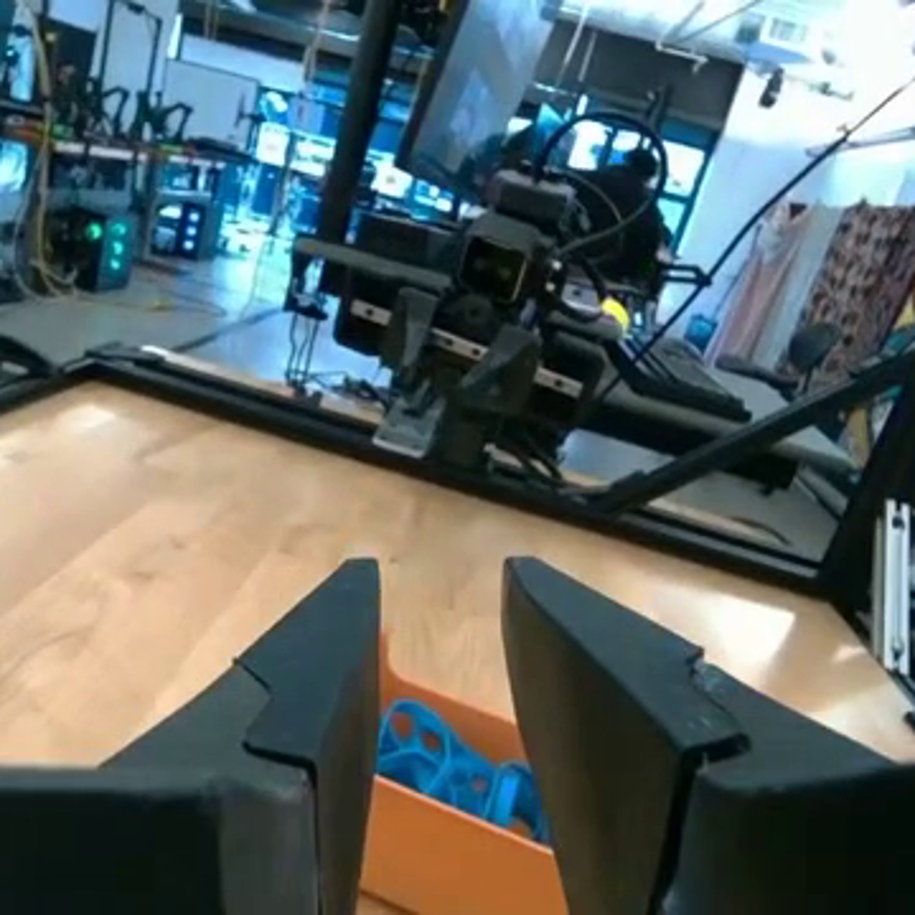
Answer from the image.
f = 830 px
How far would my fingertips travel in a straight line to get to the orange basket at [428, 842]?
20.6 cm
